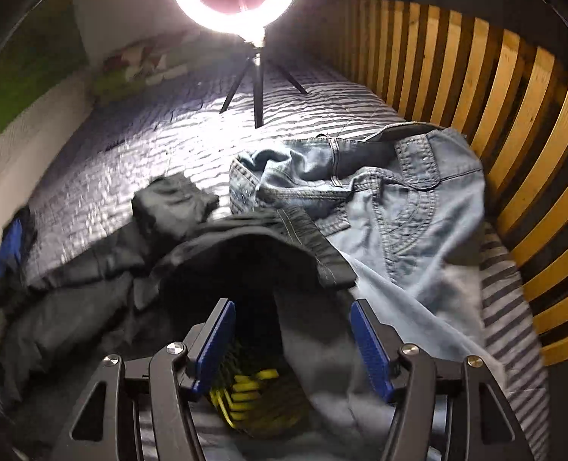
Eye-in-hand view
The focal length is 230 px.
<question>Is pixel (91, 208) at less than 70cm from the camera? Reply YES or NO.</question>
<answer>YES</answer>
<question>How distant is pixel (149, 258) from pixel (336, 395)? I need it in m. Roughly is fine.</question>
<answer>About 0.24m.</answer>
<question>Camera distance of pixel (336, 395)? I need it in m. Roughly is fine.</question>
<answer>Maybe 0.12m.</answer>
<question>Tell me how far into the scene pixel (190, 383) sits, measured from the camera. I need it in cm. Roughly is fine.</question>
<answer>Close to 6cm.</answer>
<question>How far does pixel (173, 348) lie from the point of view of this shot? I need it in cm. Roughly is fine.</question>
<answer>Roughly 7cm from the viewpoint.</answer>
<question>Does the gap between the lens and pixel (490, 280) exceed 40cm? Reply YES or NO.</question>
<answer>NO</answer>
